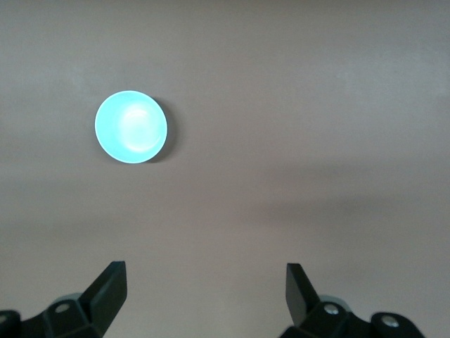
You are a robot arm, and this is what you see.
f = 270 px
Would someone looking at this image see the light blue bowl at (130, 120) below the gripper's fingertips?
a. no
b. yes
a. no
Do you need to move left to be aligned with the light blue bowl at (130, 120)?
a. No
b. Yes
b. Yes
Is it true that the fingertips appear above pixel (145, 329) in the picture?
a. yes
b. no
a. yes
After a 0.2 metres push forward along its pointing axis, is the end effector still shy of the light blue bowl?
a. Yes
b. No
a. Yes
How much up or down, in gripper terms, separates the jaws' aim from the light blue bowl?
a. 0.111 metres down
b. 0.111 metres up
b. 0.111 metres up
